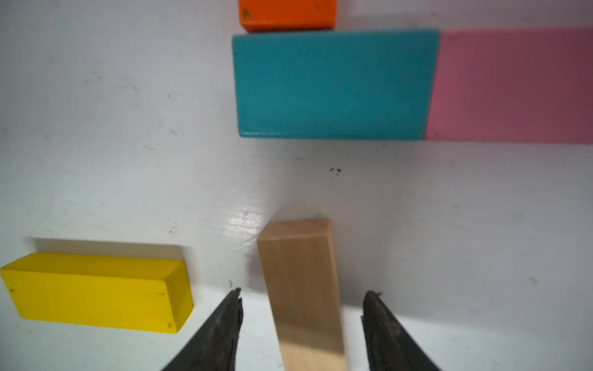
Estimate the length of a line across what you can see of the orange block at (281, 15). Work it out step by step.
Physical size ≈ 2.8 cm
Endpoints: (239, 15), (335, 15)
Size in the image = 335 − 239 = 96 px
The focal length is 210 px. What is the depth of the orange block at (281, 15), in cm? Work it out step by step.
Depth = focal length × physical size / size in the image = 210 × 2.8 / 96 = 6.1 cm
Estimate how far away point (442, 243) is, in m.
0.087
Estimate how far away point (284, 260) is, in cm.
7.6
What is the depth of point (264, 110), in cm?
6.8
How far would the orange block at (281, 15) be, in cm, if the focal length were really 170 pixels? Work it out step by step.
Depth = focal length × physical size / size in the image = 170 × 2.8 / 96 = 5.0 cm
